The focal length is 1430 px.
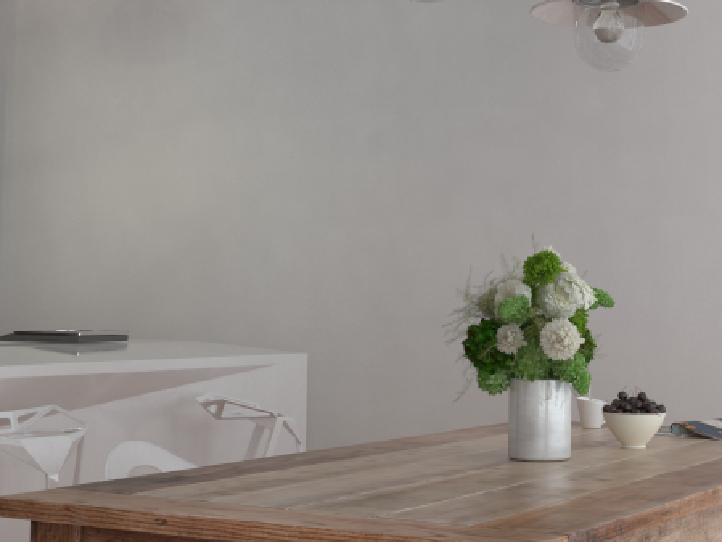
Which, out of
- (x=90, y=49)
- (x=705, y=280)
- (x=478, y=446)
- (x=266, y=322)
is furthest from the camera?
(x=90, y=49)

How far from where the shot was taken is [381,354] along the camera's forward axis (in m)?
5.61

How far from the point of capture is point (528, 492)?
7.97 feet

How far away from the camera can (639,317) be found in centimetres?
501

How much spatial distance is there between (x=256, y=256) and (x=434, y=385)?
995 mm

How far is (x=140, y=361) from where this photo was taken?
14.7 ft

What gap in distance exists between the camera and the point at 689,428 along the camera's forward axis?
3442 millimetres

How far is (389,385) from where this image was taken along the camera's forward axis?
5.58 metres

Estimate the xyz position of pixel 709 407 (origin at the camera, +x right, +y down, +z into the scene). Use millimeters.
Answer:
(1206, 476, 4857)

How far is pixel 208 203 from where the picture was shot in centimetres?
611

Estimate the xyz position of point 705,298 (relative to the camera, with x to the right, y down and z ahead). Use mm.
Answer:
(1196, 97, 4878)

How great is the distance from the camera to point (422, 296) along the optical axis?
551 centimetres

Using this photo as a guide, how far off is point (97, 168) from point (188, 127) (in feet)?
1.75

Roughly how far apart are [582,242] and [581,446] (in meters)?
2.00

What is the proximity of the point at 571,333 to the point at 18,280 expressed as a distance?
435cm

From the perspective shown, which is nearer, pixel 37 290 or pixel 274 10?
pixel 274 10

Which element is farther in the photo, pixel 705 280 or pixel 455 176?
pixel 455 176

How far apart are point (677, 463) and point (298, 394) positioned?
8.02 ft

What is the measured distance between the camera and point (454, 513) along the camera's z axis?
2189 millimetres

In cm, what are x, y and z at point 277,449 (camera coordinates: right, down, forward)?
(-28, 62, 505)

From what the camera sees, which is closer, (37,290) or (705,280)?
(705,280)

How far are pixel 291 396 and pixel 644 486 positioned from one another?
8.92 ft

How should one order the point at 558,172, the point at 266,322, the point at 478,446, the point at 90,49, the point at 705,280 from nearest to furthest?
the point at 478,446
the point at 705,280
the point at 558,172
the point at 266,322
the point at 90,49
